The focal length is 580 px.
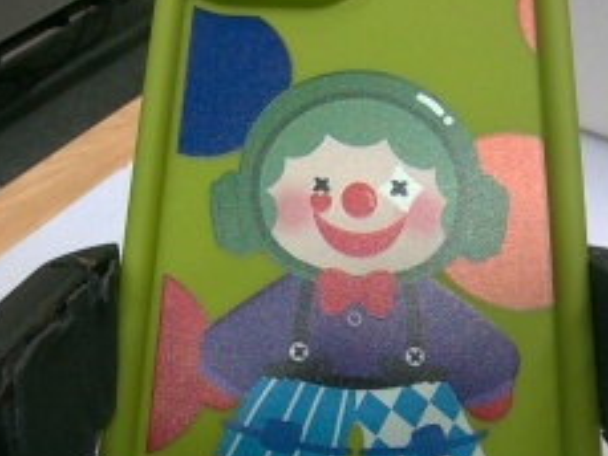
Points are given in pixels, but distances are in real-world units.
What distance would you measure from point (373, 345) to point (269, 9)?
5.9 cm

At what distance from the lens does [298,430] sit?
7.9 cm

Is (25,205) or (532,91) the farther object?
(25,205)

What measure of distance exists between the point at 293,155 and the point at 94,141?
1.285ft

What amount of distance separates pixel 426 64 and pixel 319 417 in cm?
5.8

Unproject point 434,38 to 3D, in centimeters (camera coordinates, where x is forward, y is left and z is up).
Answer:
(9.7, -2.1, 3.1)

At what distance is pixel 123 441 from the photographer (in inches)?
3.07

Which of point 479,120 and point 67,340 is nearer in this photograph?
point 67,340

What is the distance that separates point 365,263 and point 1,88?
2.09 meters

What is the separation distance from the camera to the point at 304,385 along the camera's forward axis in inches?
3.18

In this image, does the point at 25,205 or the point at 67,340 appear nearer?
the point at 67,340

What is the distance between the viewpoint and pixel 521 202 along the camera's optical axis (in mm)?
88

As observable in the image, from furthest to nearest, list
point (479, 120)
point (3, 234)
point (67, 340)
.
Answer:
point (3, 234)
point (479, 120)
point (67, 340)

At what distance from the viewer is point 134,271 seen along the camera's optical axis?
85 millimetres

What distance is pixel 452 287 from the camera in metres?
0.09

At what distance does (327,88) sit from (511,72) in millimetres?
30

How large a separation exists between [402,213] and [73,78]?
1964 mm

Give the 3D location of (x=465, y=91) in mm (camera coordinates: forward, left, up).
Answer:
(94, -26, 22)

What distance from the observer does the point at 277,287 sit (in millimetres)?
85

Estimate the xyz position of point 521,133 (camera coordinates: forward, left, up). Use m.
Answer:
(0.092, -0.034, 0.015)

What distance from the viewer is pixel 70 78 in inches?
72.63

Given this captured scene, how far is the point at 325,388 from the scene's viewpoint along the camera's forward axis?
0.08 m

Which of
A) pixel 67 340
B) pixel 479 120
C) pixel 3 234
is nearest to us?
pixel 67 340
